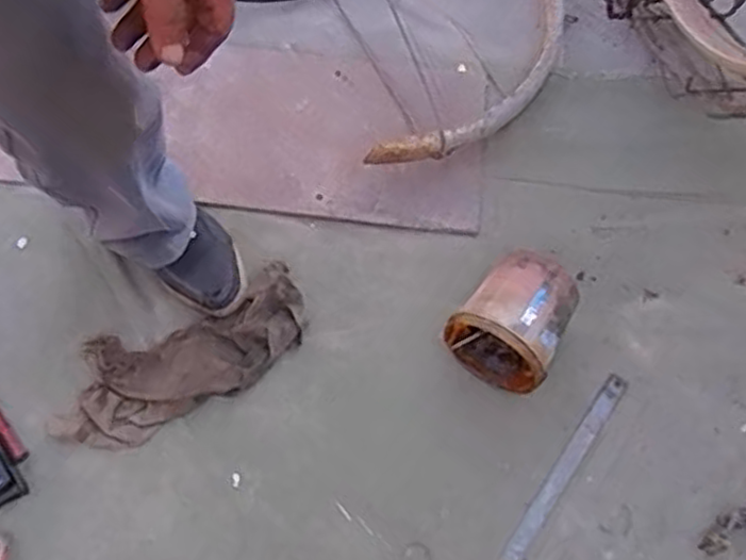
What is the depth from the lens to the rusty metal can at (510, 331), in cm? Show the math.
Edges: (565, 269), (473, 374)
Actual span parallel to the image plane ≈ 16.8 cm
Span in the image = √((565 − 473)² + (374 − 269)²) = 140 px
Focal length ≈ 750 px
Distance from the camera = focal length × actual span ÷ span in the image = 750 × 16.8 ÷ 140 = 90.0 cm
